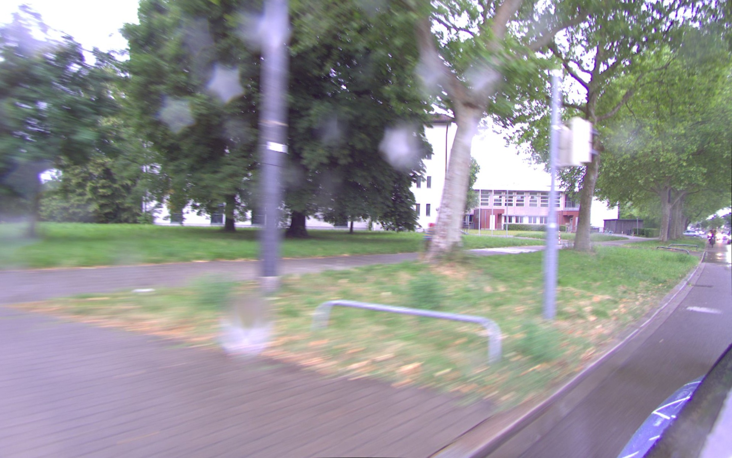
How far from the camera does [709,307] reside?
23.8 ft

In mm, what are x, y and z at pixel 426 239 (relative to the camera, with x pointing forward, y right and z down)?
(9312, 1602, 340)

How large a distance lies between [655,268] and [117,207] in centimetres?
4330

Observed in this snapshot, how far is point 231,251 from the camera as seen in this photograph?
9661mm

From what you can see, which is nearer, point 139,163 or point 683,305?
point 683,305

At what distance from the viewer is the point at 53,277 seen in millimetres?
6578

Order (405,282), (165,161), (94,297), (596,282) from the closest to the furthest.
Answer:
(94,297), (405,282), (596,282), (165,161)

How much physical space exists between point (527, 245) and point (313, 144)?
45.0ft

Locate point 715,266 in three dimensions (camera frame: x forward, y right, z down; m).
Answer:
(15.20, 14.22, 1.62)

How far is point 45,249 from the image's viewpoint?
8.86 meters

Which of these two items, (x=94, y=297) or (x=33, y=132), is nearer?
(x=94, y=297)

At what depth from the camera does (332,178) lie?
47.9 ft

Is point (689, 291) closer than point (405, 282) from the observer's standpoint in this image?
No

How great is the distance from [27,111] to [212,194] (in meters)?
5.62

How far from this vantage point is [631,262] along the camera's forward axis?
1361 cm

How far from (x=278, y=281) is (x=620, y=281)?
7.80 meters

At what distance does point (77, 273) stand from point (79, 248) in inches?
128

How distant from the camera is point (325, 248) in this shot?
485 inches

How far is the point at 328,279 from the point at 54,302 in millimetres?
4138

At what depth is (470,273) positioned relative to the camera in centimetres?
825

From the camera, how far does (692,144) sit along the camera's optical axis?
2805 cm

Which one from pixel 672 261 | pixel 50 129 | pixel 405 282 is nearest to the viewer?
pixel 405 282

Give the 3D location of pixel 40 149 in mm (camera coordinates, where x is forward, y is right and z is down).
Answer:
(10420, -8816, -1996)
